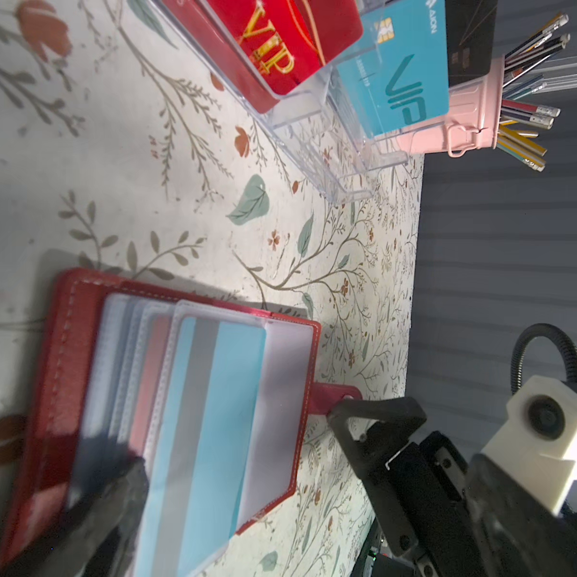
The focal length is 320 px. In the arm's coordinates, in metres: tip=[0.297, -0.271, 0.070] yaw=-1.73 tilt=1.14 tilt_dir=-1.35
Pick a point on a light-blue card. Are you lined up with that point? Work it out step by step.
Light-blue card: at (222, 425)
Going straight down, the gripper lands at: (186, 438)
Offset right in the image ≈ 0.019 m
Offset up in the image ≈ -0.004 m
Image right, in the arm's axes = (cos(yaw), sin(yaw)) = (cos(-1.73), sin(-1.73)) = (-0.159, -0.987)
Image up, in the arm's axes = (-sin(yaw), cos(yaw)) = (0.987, -0.159)
Move = offset right × image right + offset up × image up = 0.019 × (-0.159, -0.987) + (-0.004) × (0.987, -0.159) = (-0.007, -0.018) m
New position = tip + move = (0.297, -0.271) + (-0.007, -0.018) = (0.290, -0.289) m
Distance to move = √((-0.007)² + (-0.018)²) = 0.019 m
Lined up (within 0.02 m)? 0.019 < 0.02, so yes
